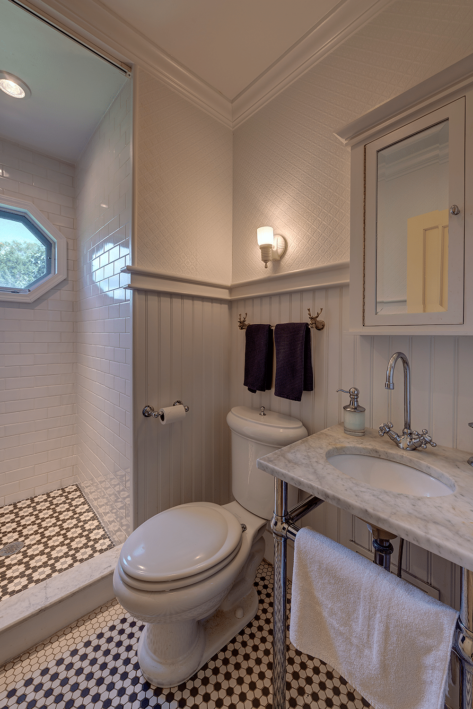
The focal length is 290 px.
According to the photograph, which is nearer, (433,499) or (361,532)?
(433,499)

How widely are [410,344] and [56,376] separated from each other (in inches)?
89.4

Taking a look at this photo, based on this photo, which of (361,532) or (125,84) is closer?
(361,532)

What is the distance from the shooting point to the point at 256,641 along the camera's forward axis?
1159mm

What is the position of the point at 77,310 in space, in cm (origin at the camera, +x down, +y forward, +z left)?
(-33, 216, 120)

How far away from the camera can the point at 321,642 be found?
2.39ft

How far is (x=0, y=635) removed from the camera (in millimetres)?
1048

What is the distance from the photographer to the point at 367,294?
107 centimetres

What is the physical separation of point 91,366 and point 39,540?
1.02 meters

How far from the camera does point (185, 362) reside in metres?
1.56

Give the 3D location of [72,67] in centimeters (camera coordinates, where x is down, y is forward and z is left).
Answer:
(-140, 140, 80)

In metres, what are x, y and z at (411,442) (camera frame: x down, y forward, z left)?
(0.29, 0.93, -0.57)

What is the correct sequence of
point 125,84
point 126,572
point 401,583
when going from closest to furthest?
point 401,583 < point 126,572 < point 125,84

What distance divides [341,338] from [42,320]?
2.03 metres

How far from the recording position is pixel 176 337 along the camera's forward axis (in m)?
1.52

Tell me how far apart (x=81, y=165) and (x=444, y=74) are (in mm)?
2183

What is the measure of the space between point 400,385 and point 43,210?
98.6 inches

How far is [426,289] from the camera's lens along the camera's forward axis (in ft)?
3.06

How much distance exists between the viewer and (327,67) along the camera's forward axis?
4.28ft

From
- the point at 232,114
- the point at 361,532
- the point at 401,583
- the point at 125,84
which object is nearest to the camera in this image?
the point at 401,583

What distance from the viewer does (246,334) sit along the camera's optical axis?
1624mm

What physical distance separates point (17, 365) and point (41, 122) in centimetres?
155
